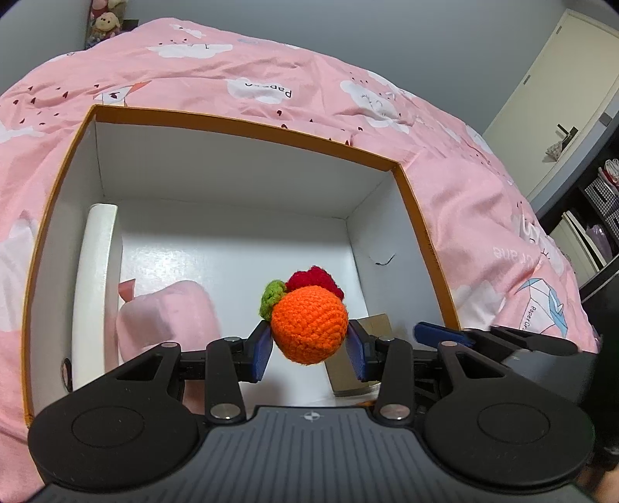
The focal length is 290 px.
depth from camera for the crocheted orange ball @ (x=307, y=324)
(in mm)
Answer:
Approximately 130 millimetres.
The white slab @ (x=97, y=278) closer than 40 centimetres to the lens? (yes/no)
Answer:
Yes.
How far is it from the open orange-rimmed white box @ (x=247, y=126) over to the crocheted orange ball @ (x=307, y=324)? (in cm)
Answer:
Approximately 17.0 centimetres.
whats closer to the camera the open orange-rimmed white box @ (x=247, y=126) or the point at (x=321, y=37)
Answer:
The open orange-rimmed white box @ (x=247, y=126).
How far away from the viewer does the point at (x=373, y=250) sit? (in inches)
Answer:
Approximately 12.5 inches.
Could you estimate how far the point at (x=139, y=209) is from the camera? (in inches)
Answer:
Approximately 9.9 inches.
